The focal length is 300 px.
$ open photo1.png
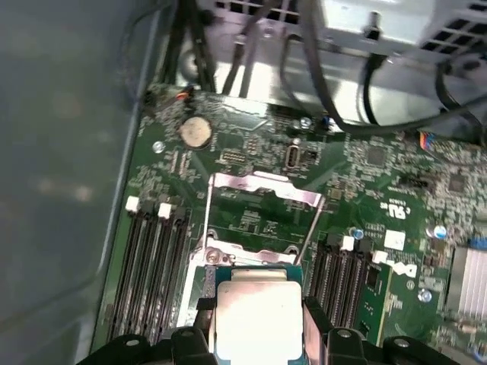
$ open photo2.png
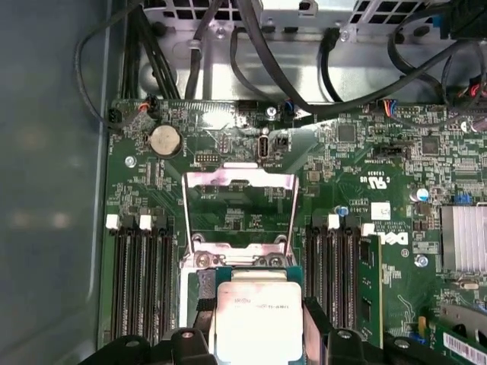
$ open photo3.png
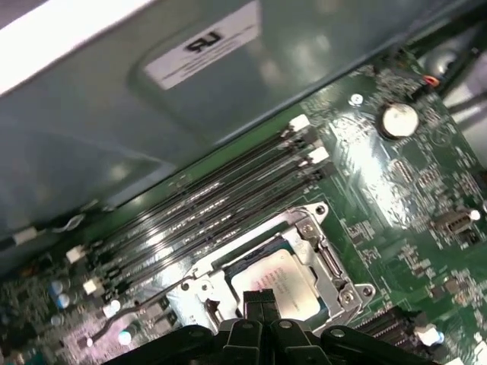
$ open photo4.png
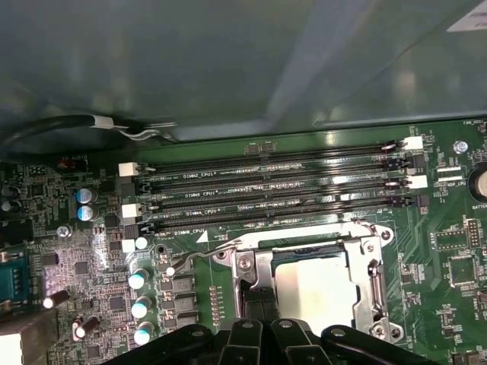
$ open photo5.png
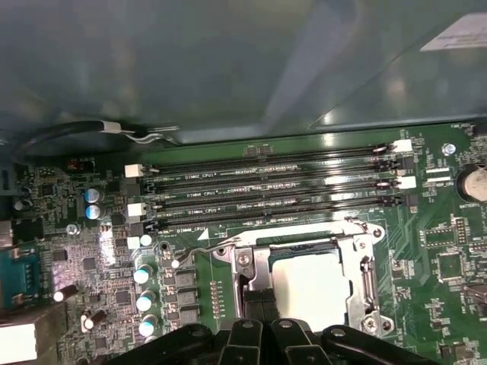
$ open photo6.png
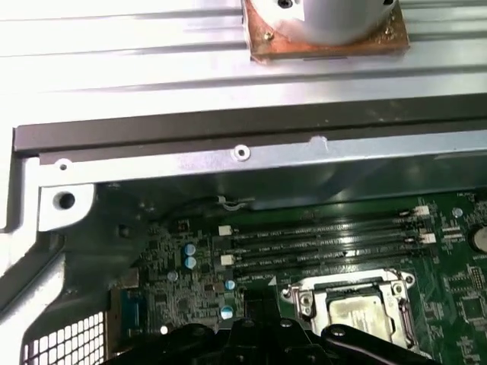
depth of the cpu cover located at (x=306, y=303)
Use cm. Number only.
21.5
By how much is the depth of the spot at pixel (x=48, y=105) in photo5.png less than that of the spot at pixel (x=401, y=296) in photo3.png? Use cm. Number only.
7.8
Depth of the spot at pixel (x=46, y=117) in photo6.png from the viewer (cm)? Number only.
26.3
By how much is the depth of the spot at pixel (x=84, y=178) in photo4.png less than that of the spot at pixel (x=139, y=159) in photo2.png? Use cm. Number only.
4.2
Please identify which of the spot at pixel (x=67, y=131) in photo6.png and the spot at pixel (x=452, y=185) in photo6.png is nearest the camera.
spot at pixel (x=67, y=131) in photo6.png
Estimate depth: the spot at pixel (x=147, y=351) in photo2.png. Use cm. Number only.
9.9
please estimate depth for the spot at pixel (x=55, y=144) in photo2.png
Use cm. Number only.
15.2
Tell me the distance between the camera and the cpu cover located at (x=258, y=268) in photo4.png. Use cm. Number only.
16.0
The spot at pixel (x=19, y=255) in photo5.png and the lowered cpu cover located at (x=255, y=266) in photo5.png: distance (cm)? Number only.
12.9
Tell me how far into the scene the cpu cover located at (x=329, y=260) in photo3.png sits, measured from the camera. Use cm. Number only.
17.4
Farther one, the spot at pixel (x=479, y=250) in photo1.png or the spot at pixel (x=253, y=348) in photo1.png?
spot at pixel (x=479, y=250) in photo1.png
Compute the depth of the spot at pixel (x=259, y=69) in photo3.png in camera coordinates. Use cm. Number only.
10.8
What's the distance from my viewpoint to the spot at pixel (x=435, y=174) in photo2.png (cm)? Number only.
20.4
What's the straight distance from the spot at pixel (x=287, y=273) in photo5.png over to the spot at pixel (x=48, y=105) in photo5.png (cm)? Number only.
13.7
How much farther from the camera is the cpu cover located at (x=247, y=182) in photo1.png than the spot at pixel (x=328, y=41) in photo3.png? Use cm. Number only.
7.9
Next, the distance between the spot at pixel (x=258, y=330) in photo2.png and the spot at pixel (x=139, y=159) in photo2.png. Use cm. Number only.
13.1
